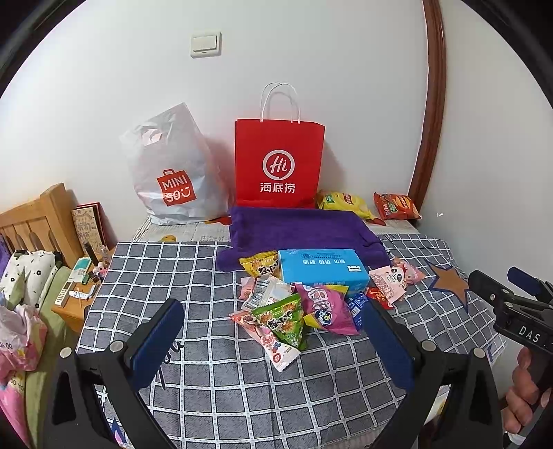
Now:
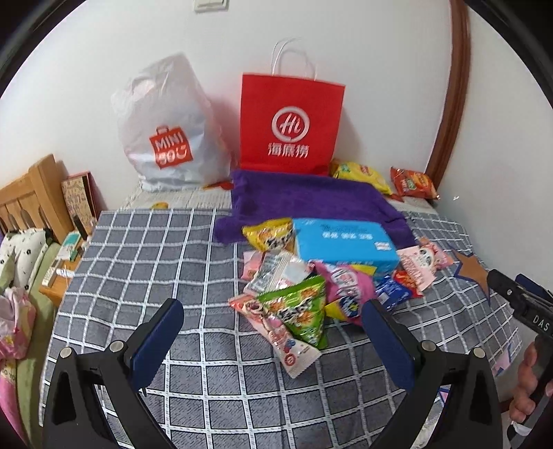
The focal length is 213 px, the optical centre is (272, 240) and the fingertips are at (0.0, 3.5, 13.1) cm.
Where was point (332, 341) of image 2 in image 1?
[310, 344]
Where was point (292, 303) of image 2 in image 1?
[277, 314]
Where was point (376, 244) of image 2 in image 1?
[349, 267]
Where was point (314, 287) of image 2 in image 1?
[293, 302]
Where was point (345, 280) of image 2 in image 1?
[318, 296]
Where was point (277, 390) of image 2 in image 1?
[267, 381]
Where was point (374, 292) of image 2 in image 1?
[343, 306]
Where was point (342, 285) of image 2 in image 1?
[316, 300]
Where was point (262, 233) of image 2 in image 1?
[254, 263]
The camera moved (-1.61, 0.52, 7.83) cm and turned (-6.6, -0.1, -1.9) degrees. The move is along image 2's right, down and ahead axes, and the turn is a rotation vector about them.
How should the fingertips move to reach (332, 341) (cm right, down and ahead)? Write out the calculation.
In image 1: (310, 344)
Lens distortion: too large to triangulate
Estimated depth ≈ 21.9 cm
Right of the camera ≈ 6.9 cm
Down from the camera ≈ 11.7 cm
From the fingertips = (right, down, depth) - fingertips = (6.9, 11.7, 21.9) - (0.0, 3.5, 13.1) = (6.9, 8.2, 8.8) cm
Between the fingers? no
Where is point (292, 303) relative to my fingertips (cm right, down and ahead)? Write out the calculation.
In image 1: (277, 314)
Lens distortion: small
With the camera's turn undone = (277, 314) rotated by (6.6, 0.1, 1.9) degrees = (275, 288)
Disparity in x = 275 - 292 = -17 px
Pixels from centre = 275 - 272 = 3 px
Depth = (focal length × move right - pixels from centre × move ahead) / disparity = (213 × (-1.61) - 3 × 7.83) / (-17) = (-342.93 - 23.49) / (-17) = -366.42 / (-17) = 21.6 cm
Right of the camera ≈ 2.0 cm
Down from the camera ≈ 6.6 cm
From the fingertips = (right, down, depth) - fingertips = (2.0, 6.6, 21.6) - (0.0, 3.5, 13.1) = (2.0, 3.1, 8.5) cm
Between the fingers? no
